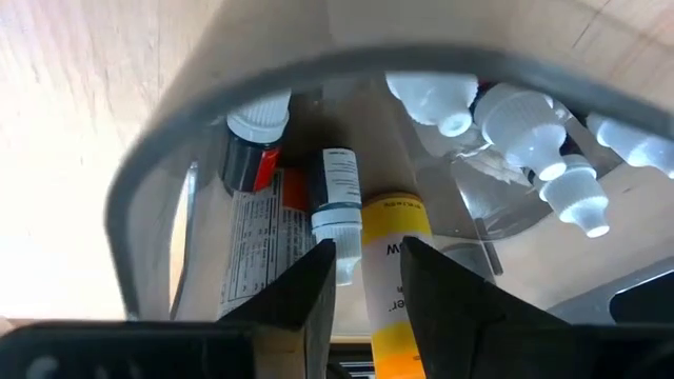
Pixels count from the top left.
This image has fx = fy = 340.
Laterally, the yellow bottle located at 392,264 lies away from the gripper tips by 1.1cm right.
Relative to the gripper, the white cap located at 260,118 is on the left.
